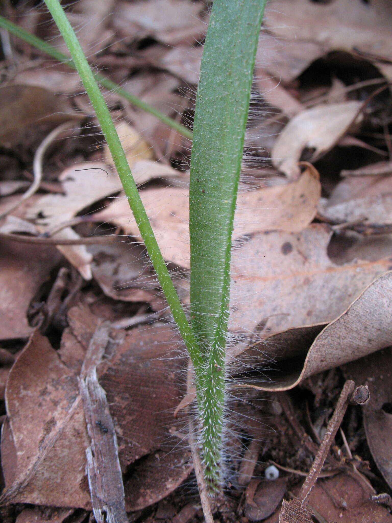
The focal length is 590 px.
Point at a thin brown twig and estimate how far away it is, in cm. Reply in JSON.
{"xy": [327, 440], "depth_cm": 12.3}
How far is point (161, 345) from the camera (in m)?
0.144
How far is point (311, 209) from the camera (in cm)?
16.1
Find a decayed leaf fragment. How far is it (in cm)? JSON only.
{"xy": [246, 217], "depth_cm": 17.0}
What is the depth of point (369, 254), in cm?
15.6
